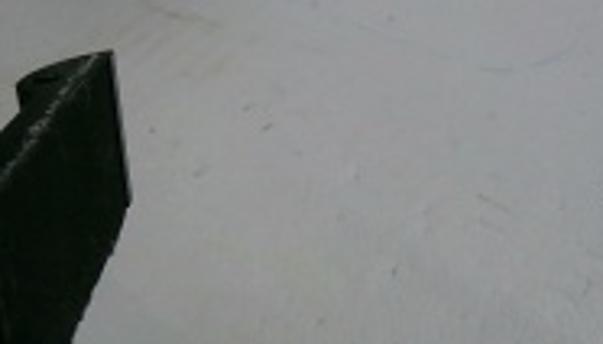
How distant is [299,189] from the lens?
0.245 meters

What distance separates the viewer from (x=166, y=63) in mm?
301

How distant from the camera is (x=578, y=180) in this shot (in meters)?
0.240

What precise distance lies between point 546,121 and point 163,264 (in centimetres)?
14.8

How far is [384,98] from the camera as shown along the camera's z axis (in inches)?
10.88

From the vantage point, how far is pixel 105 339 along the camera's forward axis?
0.208 m

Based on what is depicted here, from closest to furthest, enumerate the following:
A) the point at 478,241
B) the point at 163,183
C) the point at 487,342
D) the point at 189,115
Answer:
the point at 487,342 < the point at 478,241 < the point at 163,183 < the point at 189,115

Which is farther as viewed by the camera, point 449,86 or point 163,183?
point 449,86

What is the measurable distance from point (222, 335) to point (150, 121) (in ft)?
0.337

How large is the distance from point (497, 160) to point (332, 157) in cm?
5.9

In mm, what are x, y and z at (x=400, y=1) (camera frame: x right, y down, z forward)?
(46, -80, 325)

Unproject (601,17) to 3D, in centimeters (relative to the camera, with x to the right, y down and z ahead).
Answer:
(13.3, -6.8, 30.6)

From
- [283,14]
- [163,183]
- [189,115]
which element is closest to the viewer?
[163,183]

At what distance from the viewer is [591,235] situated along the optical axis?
0.730 ft

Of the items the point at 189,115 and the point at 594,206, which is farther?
the point at 189,115

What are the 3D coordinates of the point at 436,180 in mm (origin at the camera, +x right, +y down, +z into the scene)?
(47, 3, 244)

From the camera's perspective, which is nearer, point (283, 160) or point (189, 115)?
point (283, 160)

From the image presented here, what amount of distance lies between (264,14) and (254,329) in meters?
0.167

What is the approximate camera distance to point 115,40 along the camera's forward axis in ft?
1.036

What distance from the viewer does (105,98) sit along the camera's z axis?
10.4 centimetres

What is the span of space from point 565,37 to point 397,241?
0.135 m

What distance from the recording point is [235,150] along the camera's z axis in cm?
26.1
